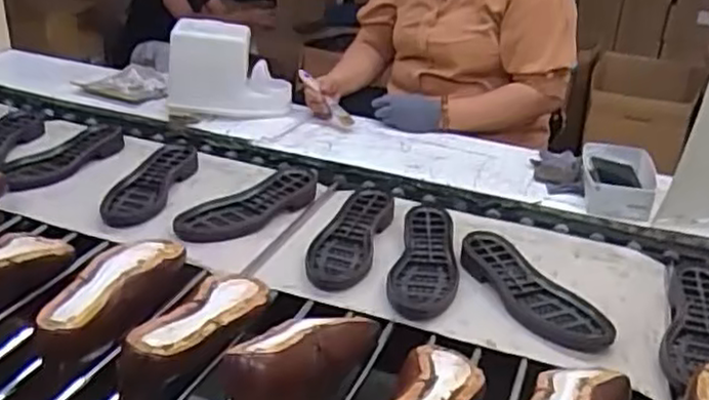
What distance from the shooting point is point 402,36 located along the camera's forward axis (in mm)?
1654

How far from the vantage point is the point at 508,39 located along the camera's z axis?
1.506m

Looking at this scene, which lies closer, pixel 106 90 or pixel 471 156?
pixel 471 156

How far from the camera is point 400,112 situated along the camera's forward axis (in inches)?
60.53

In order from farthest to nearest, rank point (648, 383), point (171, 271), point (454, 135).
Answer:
point (454, 135) > point (171, 271) > point (648, 383)

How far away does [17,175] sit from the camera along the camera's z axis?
4.293 ft

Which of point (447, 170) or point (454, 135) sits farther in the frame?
point (454, 135)

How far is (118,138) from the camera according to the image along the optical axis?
1.419 m

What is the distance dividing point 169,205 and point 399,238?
0.384m

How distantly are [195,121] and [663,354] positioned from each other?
1.000 meters

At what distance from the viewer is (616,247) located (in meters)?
1.163

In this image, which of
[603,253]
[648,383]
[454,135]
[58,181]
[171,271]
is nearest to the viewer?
[648,383]

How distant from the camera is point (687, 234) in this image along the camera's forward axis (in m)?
1.170

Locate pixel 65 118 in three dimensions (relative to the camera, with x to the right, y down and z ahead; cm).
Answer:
(-63.3, -17.8, 158.2)

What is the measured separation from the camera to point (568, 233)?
3.964ft

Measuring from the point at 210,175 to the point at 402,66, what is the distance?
578 mm

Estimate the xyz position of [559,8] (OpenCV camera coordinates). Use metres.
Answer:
(0.405, -0.376, 1.421)

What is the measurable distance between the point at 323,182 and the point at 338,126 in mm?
205

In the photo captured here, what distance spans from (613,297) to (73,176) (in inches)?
36.90

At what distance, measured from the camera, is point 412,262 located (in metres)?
1.064

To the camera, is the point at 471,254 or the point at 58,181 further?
the point at 58,181

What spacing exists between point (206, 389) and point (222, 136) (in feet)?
1.891

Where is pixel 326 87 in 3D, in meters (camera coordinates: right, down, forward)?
(-0.060, -0.238, 1.531)
